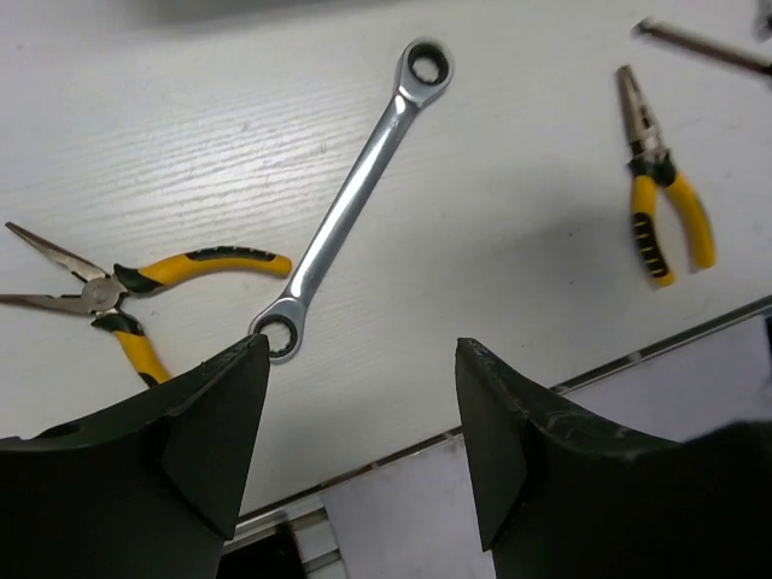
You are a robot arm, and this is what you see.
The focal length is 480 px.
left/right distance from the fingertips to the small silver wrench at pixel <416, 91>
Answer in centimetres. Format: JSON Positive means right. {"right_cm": 3.0}
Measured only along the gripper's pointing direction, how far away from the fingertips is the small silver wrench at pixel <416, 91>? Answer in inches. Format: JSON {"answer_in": 8.5}
